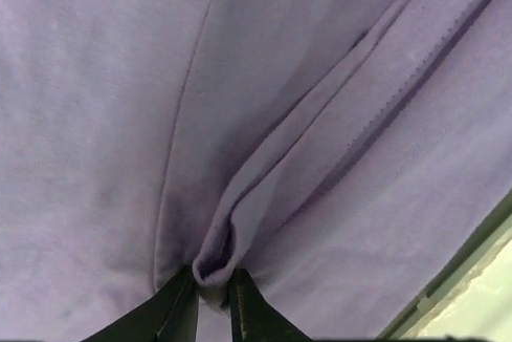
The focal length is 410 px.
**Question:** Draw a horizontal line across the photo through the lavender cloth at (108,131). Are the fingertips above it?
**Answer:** No.

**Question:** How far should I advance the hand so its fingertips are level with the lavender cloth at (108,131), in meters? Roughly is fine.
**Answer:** The lavender cloth at (108,131): 0.02 m.

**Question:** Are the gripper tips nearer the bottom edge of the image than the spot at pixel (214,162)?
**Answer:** Yes.

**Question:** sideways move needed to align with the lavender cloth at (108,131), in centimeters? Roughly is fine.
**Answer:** 3 cm left, roughly.

